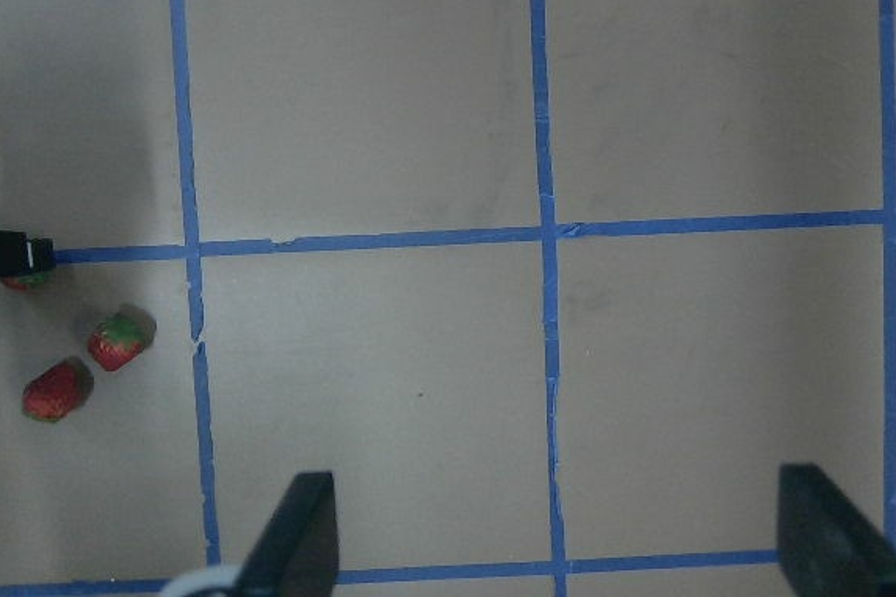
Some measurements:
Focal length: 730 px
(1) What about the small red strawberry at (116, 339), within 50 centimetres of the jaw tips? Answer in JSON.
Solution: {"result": true}
